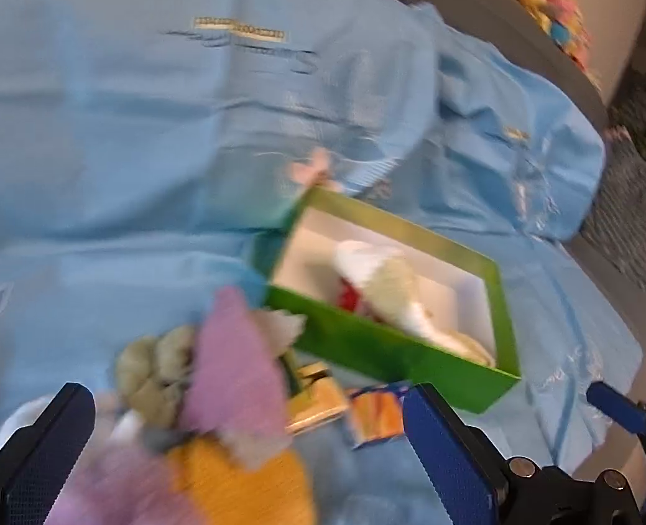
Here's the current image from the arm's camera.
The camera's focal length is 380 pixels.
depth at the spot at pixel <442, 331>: 35.7 cm
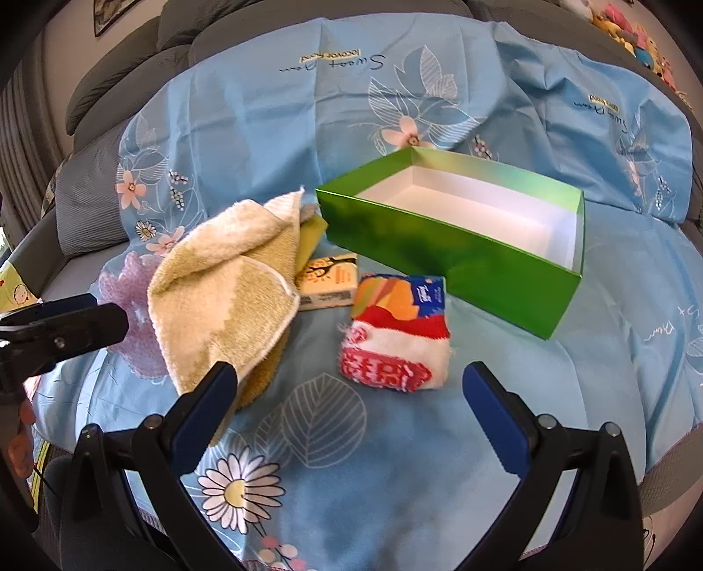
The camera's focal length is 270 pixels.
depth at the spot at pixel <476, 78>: 29.3 cm
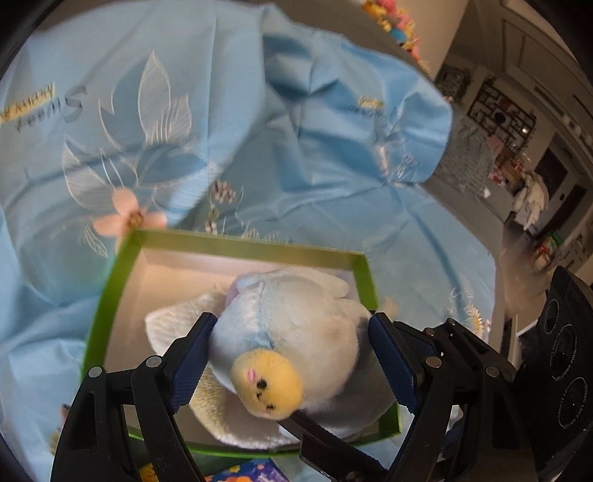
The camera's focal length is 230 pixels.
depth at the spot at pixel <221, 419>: 11.3 cm
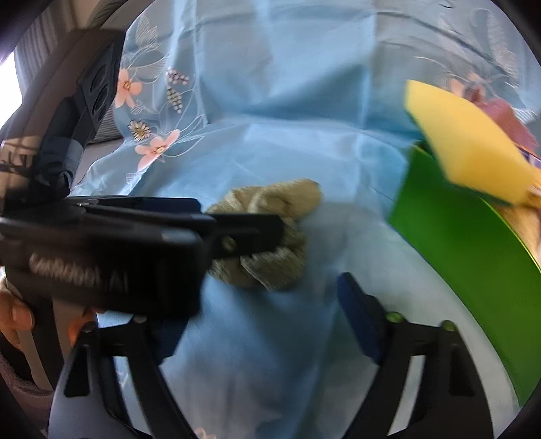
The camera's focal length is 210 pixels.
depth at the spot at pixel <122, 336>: 5.5 cm
